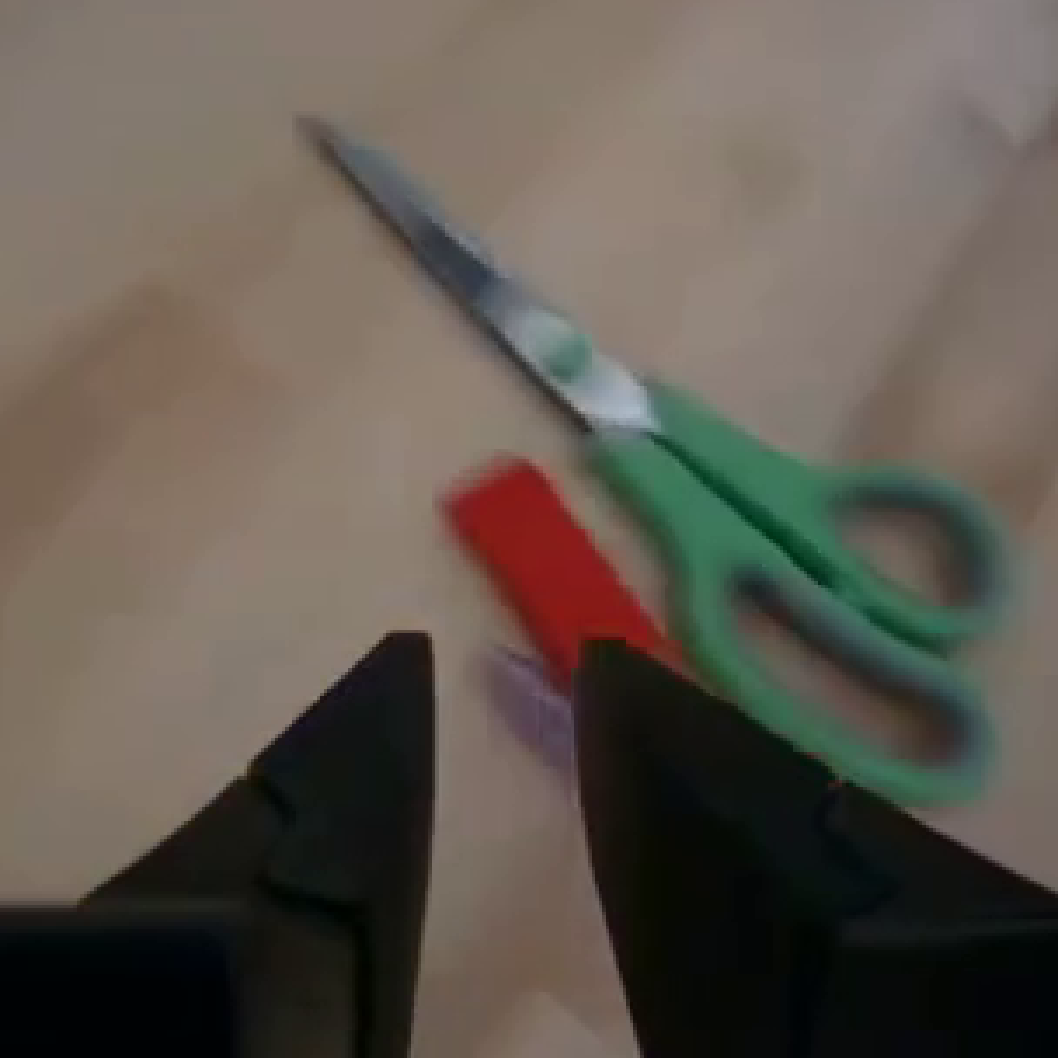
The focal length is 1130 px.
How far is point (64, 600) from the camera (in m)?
0.20
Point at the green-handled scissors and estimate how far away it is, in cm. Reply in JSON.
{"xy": [739, 506], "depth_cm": 24.0}
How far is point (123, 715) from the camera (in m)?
0.20
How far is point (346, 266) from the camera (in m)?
0.24
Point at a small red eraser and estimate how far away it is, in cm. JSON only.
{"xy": [569, 596], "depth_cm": 22.2}
